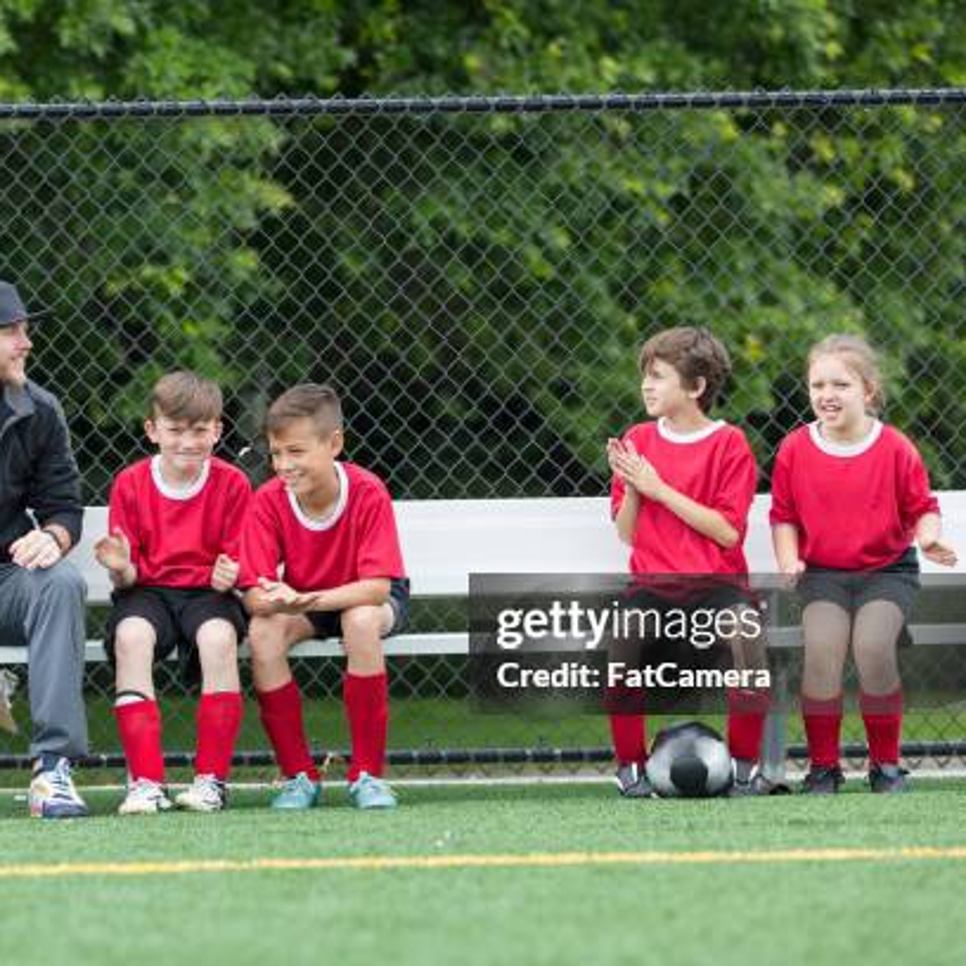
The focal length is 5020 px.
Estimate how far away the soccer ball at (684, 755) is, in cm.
1300.0
